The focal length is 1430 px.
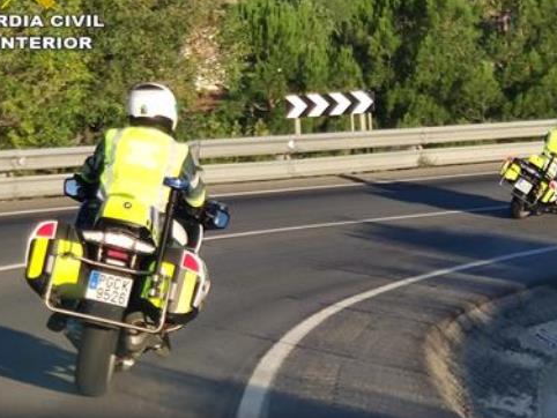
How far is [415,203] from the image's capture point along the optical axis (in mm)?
19614

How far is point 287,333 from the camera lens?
34.2 feet

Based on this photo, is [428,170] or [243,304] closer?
[243,304]

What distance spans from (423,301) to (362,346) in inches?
83.2

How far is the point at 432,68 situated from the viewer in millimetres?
34230

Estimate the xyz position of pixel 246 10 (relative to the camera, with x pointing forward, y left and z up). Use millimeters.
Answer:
(34923, 778, 4847)

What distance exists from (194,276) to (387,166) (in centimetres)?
1654

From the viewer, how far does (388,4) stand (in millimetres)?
36421

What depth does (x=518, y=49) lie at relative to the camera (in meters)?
36.1

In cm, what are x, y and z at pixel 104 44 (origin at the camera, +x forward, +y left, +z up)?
(2724, 331, 314)

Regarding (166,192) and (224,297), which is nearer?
(166,192)

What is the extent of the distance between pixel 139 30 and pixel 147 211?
20464 millimetres

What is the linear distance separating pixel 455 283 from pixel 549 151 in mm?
6015

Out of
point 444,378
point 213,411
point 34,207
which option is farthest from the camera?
point 34,207

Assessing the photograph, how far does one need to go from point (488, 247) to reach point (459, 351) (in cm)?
483

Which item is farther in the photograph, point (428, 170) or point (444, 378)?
point (428, 170)

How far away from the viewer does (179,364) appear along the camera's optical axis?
915cm

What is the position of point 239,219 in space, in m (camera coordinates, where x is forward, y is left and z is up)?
(17.54, 0.47, -0.13)

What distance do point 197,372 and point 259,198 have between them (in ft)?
37.1

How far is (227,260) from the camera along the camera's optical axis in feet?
46.6

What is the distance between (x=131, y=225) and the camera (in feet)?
25.5

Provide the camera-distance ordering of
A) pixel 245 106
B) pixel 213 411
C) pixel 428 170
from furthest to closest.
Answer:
pixel 245 106
pixel 428 170
pixel 213 411

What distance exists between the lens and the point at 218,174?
21.9m
